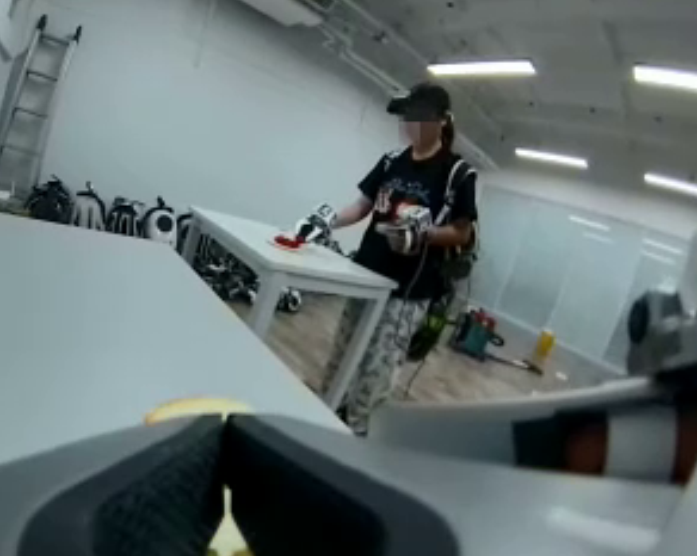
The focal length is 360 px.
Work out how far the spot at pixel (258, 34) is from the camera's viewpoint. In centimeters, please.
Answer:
Around 323.1 centimeters.
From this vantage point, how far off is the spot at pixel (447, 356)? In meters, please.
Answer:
The spot at pixel (447, 356) sits about 3.672 meters away.
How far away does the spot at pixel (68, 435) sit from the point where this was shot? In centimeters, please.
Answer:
It's 19.5 centimeters away.
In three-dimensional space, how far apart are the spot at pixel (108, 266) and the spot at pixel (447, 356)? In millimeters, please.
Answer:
Just about 3535 millimeters.
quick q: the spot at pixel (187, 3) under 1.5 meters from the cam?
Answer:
no
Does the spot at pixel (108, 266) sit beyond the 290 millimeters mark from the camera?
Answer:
yes
